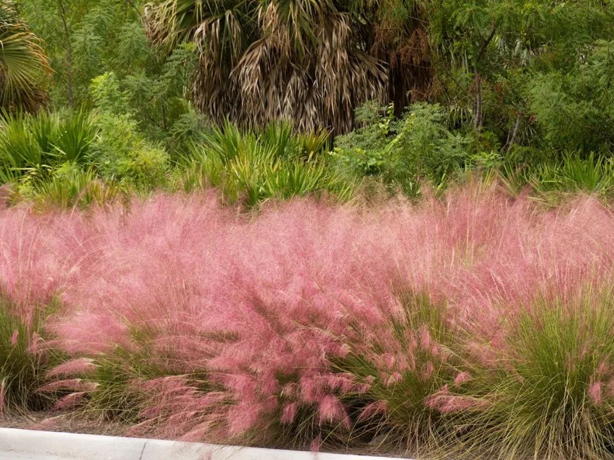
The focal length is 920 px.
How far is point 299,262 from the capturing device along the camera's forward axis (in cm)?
567

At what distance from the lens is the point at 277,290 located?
211 inches

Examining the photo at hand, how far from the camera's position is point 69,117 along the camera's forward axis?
18268 millimetres

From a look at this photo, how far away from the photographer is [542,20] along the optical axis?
1314cm

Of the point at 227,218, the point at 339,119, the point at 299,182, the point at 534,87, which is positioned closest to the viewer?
the point at 227,218

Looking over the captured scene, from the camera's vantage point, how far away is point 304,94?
17423 millimetres

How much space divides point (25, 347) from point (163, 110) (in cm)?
1661

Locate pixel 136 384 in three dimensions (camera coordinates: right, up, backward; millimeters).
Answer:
(-1108, -1004, -5986)

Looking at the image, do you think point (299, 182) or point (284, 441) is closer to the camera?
point (284, 441)

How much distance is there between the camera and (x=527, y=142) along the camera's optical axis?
16412 millimetres

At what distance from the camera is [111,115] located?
12708 millimetres

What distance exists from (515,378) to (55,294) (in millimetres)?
3403

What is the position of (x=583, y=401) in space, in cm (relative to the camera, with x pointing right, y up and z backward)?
(148, -92, -495)

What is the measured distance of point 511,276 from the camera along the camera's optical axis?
217 inches

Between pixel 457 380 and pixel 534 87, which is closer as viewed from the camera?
pixel 457 380

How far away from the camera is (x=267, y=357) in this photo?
518 centimetres

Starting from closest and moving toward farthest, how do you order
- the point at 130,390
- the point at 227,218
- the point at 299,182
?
the point at 130,390
the point at 227,218
the point at 299,182

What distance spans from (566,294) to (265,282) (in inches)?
68.1

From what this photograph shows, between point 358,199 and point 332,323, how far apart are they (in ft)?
15.4

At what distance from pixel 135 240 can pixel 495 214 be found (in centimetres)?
295

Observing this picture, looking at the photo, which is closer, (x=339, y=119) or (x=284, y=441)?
(x=284, y=441)

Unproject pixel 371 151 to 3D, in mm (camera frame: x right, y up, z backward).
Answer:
(827, 1007, -11778)

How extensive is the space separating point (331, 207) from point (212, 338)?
10.5 feet
